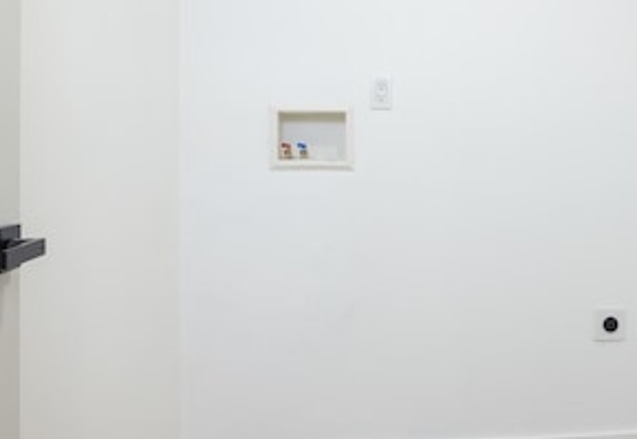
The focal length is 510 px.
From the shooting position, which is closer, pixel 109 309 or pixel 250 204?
pixel 109 309

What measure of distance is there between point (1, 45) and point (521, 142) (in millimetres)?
1506

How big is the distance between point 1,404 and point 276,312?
0.98 meters

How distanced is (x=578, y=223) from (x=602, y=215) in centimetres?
10

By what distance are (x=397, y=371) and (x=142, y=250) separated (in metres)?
0.96

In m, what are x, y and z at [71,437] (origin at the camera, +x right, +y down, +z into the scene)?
(-0.53, 0.48, 1.35)

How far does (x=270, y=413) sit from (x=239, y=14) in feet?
4.60

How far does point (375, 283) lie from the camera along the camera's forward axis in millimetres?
1872

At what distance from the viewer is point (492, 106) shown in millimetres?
1750

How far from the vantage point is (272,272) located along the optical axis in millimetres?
1902

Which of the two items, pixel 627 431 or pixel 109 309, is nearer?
pixel 109 309

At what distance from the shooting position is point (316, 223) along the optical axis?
1.87 m

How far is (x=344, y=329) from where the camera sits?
190 cm

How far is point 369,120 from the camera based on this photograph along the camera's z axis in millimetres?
1800

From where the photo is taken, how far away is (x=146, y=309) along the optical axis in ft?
5.54

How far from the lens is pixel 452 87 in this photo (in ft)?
5.76

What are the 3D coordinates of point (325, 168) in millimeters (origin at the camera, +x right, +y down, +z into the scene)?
(45, -191, 1834)

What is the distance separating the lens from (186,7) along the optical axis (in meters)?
1.81

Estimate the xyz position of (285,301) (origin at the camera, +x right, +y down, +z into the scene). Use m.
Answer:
(-0.09, 0.27, 1.91)

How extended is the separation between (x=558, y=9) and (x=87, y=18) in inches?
59.0
